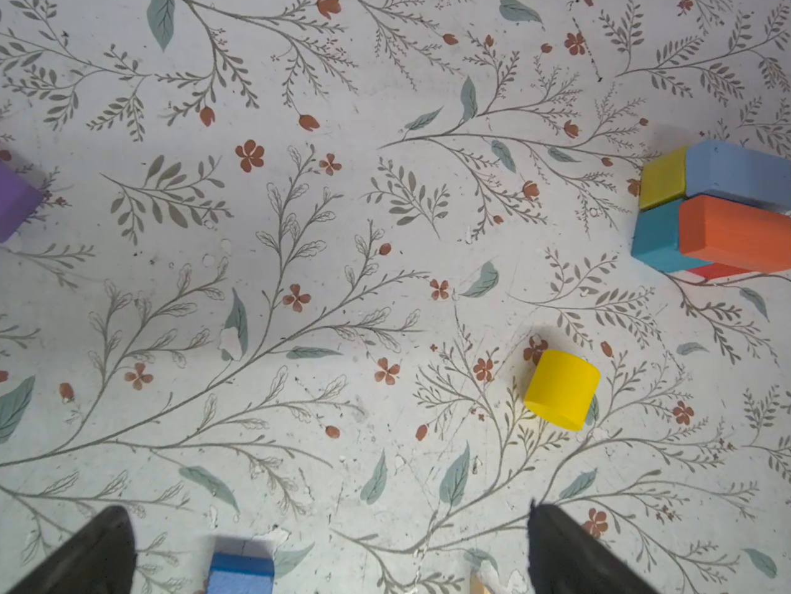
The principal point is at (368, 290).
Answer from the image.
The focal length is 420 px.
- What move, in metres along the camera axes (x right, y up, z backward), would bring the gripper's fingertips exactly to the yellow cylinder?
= [0.123, 0.007, -0.126]
